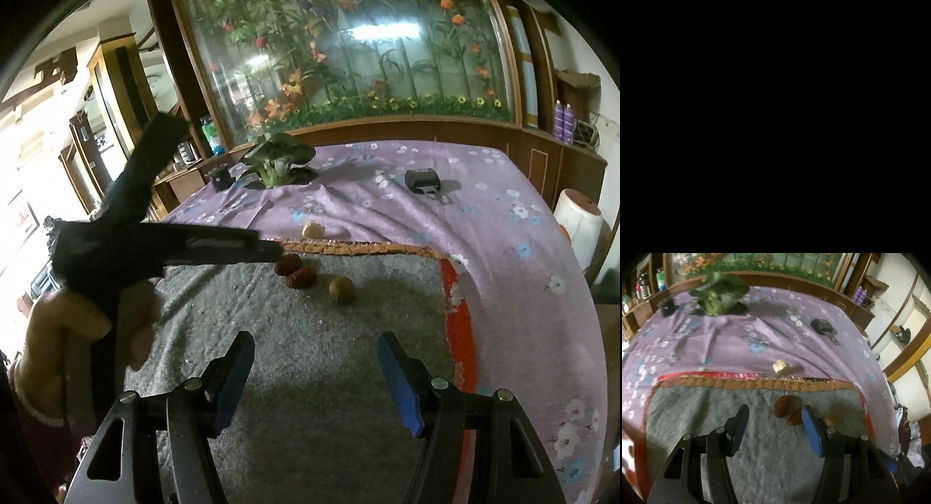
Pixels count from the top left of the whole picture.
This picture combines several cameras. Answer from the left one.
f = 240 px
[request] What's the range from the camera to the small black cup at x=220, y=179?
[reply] approx. 0.576 metres
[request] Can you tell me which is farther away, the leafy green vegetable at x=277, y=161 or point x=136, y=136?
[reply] point x=136, y=136
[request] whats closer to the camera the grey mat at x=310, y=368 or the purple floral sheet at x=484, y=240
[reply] the grey mat
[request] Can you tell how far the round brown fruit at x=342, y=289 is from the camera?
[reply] approx. 0.195 metres
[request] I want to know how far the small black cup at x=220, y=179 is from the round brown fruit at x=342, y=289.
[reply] approx. 0.543 metres
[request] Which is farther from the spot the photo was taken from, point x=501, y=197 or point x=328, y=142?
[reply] point x=328, y=142
